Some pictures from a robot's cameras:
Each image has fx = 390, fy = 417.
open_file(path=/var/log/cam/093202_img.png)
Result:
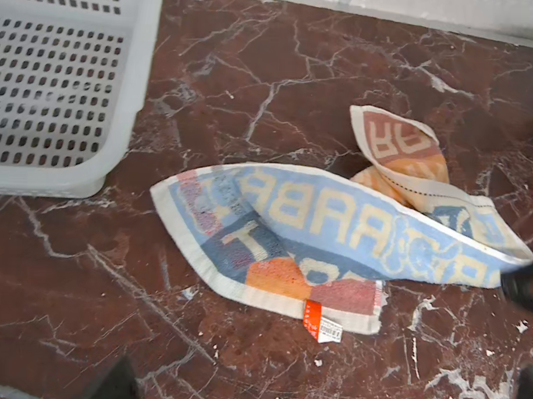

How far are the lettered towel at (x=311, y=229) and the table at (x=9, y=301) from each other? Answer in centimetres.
Estimated: 23.8 cm.
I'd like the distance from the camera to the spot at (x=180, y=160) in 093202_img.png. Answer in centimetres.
40.1 cm from the camera.
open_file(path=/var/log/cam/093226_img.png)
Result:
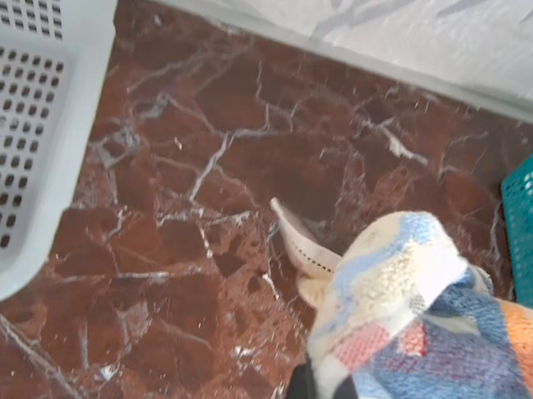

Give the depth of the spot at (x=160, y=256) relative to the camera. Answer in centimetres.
It's roughly 39.5 cm from the lens.
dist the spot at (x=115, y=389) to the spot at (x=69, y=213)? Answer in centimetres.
Somewhere around 14.6 cm.
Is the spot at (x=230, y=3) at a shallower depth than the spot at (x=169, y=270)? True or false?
False
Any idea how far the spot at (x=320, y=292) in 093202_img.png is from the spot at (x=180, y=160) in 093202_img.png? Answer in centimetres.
I get 18.0 cm.
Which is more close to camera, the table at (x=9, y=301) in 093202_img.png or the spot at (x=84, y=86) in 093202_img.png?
Pretty sure it's the table at (x=9, y=301) in 093202_img.png.
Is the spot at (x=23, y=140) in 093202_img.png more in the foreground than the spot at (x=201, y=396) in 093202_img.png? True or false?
False
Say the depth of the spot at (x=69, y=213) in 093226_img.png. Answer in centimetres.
I'd say 38.2 cm.
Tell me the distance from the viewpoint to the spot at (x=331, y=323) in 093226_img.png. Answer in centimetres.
Estimated at 9.9 cm.
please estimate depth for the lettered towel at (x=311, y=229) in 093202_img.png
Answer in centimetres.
The camera is 34.7 cm from the lettered towel at (x=311, y=229) in 093202_img.png.
